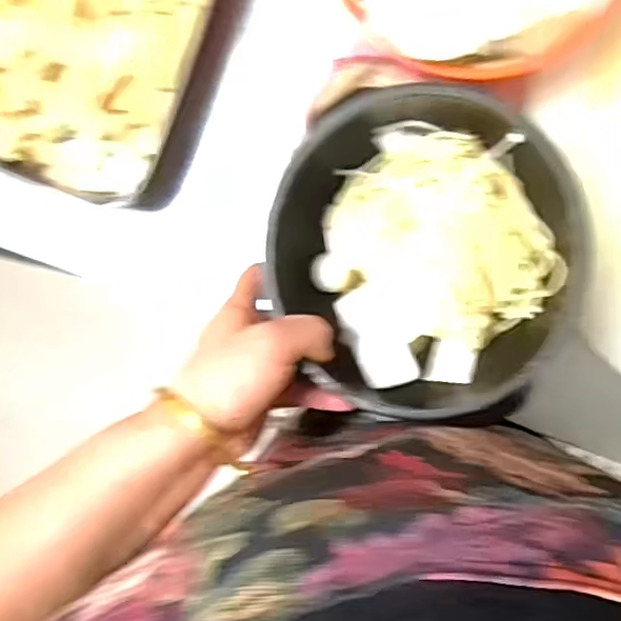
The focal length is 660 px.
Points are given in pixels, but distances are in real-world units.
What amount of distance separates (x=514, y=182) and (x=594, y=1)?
107mm

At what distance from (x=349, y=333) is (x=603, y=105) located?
0.23 m

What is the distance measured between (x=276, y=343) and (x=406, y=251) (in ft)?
0.34

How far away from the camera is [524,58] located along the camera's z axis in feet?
1.35

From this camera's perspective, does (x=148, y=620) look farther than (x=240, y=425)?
No

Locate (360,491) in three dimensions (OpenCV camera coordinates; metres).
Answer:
(0.018, 0.062, 0.215)

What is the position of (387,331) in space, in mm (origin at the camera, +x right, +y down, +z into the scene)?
(48, 15, 392)

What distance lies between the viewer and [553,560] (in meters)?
0.14

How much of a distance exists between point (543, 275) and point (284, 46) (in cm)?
113.1

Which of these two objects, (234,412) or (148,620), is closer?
(148,620)

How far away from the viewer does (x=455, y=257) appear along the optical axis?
1.273 feet

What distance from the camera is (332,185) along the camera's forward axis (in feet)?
1.38

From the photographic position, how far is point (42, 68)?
1.602ft

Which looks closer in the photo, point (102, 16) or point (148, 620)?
point (148, 620)

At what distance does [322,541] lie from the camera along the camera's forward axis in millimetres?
166

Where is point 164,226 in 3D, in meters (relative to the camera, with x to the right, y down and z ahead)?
(-0.336, -0.181, 1.635)

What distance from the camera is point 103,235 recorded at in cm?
157.0

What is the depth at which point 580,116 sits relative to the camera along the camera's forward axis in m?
0.46

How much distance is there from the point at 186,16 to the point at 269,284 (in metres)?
0.21

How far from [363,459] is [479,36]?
0.880ft

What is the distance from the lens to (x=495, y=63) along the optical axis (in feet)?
1.36

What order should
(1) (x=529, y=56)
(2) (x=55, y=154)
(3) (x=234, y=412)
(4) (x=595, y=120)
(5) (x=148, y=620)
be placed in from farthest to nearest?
(2) (x=55, y=154)
(4) (x=595, y=120)
(1) (x=529, y=56)
(3) (x=234, y=412)
(5) (x=148, y=620)

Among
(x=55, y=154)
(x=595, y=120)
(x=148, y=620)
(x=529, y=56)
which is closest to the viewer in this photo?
(x=148, y=620)
